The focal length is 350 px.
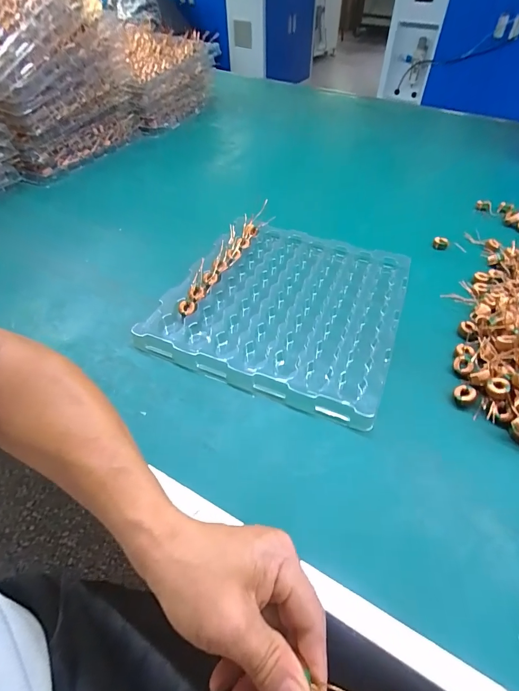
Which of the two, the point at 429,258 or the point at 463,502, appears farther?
the point at 429,258

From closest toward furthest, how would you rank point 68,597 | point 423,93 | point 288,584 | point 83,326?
1. point 288,584
2. point 68,597
3. point 83,326
4. point 423,93

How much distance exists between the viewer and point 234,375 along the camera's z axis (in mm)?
389

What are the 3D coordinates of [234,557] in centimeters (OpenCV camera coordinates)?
(-1.5, 13.0, 22.5)

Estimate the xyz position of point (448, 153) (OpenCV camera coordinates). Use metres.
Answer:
(0.595, -0.603, 1.020)

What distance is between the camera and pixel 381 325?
42.0 centimetres

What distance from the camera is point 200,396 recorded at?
381mm

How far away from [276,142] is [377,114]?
1.038 feet

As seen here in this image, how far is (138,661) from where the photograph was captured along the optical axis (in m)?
0.352

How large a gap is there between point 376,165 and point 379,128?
0.412 ft

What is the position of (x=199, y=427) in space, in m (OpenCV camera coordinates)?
(-0.059, 0.080, 0.356)

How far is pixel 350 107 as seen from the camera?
3.246 ft

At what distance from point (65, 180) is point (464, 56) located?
2.323 m

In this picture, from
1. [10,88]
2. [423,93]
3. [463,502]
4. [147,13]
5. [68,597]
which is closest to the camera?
[463,502]

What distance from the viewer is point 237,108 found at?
99.0cm

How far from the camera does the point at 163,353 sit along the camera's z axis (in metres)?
0.413

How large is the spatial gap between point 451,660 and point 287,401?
0.738 ft

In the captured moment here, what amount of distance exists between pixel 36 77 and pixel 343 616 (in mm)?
876

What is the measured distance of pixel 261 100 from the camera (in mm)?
983

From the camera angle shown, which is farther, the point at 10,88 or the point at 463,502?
the point at 10,88

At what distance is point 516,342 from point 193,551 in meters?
0.375

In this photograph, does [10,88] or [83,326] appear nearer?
[83,326]

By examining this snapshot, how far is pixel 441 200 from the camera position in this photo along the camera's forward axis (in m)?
1.142
